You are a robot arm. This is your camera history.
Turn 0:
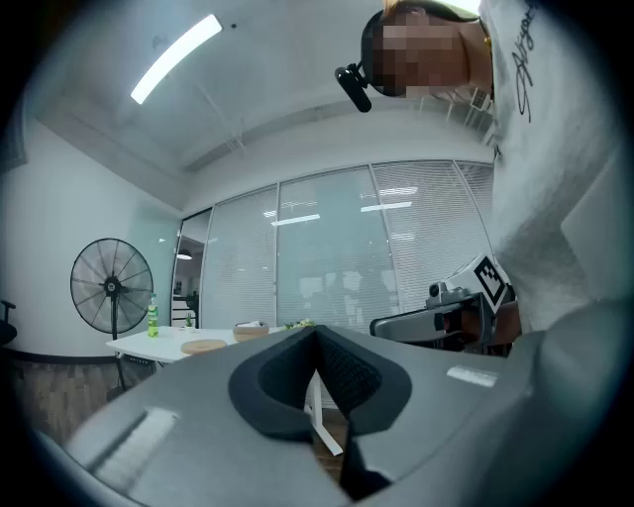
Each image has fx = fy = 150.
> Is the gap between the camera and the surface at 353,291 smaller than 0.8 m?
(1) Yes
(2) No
2
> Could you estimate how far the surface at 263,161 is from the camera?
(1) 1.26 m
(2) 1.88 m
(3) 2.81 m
2
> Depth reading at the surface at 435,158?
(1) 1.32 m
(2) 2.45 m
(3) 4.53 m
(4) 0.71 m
1
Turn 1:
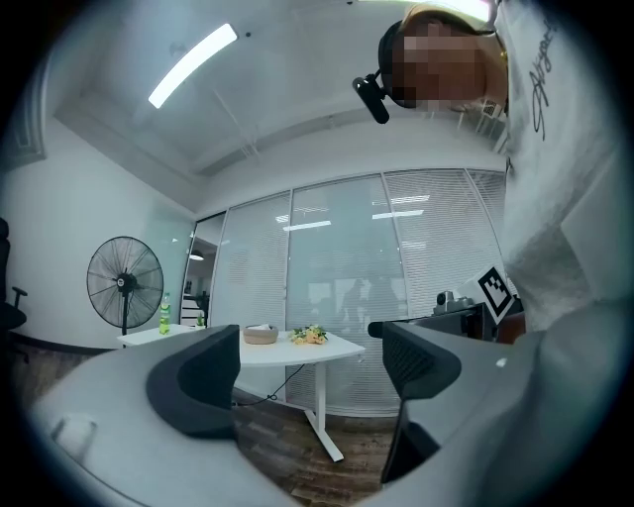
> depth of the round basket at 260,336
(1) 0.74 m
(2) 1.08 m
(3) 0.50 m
1
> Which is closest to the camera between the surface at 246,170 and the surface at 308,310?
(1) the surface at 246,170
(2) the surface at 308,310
2
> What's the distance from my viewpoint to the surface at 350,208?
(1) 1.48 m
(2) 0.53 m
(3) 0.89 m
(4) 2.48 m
1
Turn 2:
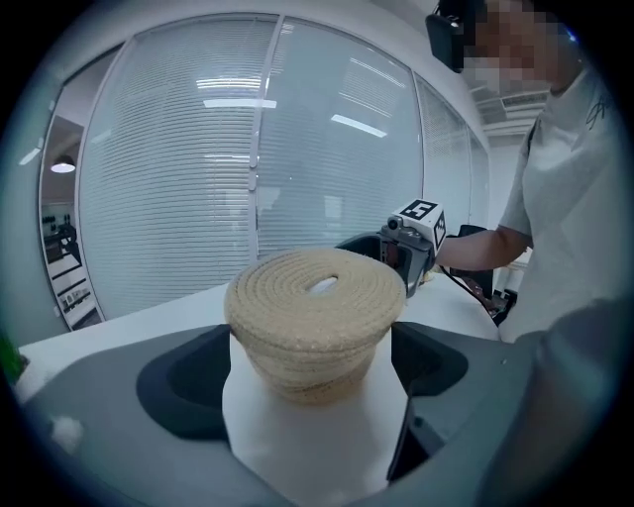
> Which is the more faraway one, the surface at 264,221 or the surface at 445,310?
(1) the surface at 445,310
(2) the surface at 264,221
2
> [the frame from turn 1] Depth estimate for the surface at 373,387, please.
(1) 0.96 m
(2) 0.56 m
1
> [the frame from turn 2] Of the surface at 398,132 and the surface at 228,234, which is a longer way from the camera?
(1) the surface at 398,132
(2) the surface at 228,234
1
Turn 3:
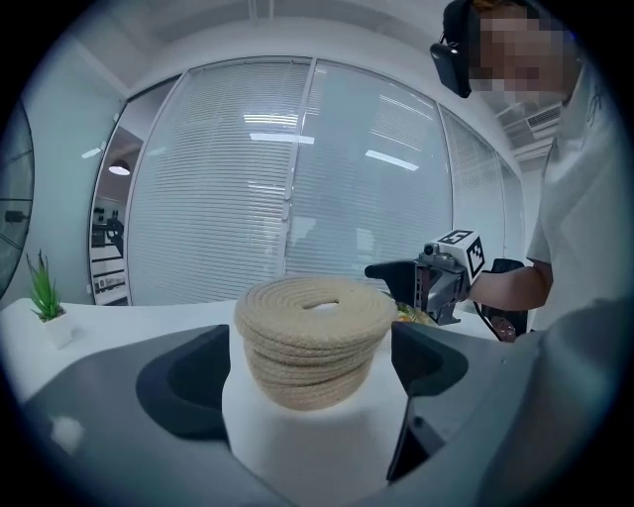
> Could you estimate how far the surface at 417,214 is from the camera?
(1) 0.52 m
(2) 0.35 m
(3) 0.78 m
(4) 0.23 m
3
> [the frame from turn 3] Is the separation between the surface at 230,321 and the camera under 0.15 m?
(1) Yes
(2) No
2
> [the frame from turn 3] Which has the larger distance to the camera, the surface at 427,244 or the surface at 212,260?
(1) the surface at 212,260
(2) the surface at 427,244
1
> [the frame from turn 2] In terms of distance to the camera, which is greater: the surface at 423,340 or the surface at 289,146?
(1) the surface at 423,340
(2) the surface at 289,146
2
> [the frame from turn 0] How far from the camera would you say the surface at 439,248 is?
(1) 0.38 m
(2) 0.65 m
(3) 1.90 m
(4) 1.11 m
4
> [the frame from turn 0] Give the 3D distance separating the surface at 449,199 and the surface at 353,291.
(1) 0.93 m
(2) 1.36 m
2
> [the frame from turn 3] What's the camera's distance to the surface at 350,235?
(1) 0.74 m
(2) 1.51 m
1
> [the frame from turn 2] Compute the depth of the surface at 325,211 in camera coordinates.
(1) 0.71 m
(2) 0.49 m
1
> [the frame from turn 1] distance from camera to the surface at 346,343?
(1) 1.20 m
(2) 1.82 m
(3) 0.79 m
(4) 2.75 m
3
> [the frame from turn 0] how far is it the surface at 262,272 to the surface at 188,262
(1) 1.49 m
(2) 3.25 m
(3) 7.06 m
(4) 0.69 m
1
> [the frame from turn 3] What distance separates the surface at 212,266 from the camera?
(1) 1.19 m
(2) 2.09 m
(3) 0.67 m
3
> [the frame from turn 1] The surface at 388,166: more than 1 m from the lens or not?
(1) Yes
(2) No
1
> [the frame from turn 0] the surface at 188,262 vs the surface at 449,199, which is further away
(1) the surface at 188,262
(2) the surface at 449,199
1
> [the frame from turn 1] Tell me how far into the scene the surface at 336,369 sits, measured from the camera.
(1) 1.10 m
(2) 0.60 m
1
